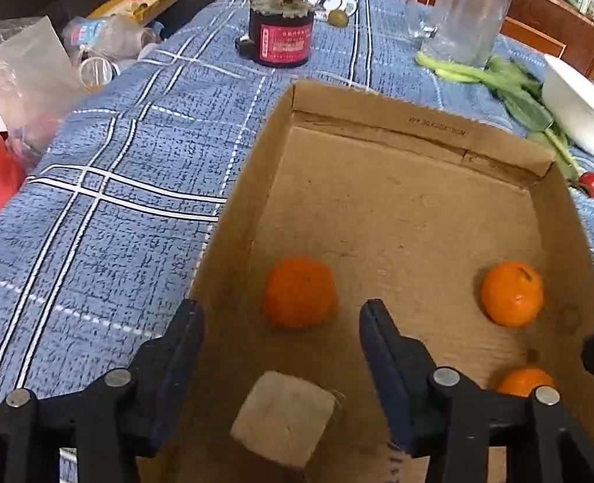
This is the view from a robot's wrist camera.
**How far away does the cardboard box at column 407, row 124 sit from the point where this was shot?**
The depth is 8.7 inches.

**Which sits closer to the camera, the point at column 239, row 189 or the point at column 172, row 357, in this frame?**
The point at column 172, row 357, by the look of it.

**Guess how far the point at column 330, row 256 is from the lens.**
About 7.3 inches from the camera.

